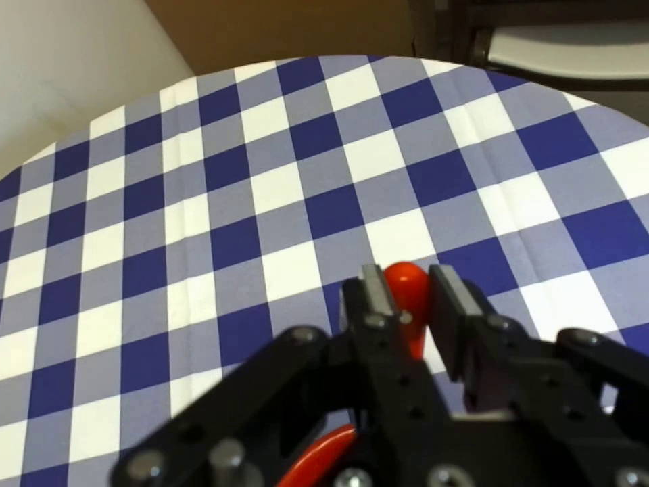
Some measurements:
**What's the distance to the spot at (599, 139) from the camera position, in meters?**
0.362 m

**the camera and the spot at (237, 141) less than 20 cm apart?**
no

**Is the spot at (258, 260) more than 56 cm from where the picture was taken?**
no

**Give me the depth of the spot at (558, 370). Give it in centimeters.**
10.2 cm

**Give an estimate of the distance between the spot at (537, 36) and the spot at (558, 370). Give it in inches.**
33.1 in

